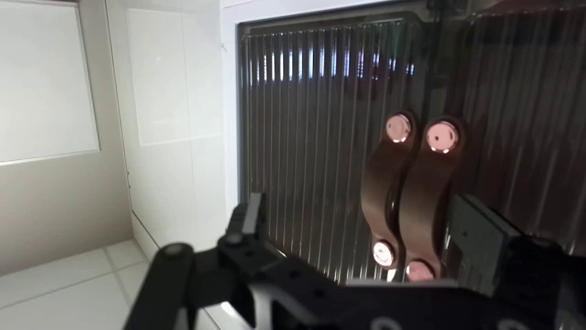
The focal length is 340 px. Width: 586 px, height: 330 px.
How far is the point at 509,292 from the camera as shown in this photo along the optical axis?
0.084m

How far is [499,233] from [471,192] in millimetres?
40

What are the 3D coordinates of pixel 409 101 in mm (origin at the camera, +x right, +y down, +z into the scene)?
(64, -34, 182)

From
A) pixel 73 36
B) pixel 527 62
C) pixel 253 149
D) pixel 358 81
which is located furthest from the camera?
pixel 73 36

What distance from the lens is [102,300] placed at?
73.09 inches

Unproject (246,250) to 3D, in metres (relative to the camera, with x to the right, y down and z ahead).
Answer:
(-0.015, 0.028, 0.110)

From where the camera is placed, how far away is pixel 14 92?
1826mm

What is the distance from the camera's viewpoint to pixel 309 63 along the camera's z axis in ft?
0.786

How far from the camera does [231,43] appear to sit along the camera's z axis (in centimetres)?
31.5

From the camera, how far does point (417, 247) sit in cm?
17.8

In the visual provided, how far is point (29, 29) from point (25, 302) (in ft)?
4.818

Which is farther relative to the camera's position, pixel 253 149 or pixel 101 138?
pixel 101 138

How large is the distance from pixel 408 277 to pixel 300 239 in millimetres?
101

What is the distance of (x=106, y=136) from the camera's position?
2.128 m

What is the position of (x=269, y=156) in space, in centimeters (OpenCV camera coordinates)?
(-2.0, -0.7, 29.8)

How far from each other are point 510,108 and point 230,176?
267mm

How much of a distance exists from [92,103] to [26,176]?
54.7 centimetres

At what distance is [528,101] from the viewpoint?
0.141m

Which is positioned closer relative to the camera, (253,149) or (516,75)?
(516,75)

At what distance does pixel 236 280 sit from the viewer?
0.113 meters

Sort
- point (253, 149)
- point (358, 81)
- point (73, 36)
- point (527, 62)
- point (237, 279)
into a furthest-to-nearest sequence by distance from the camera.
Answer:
point (73, 36)
point (253, 149)
point (358, 81)
point (527, 62)
point (237, 279)

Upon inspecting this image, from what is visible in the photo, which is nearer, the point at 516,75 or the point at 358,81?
the point at 516,75

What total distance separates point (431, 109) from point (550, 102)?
0.164ft
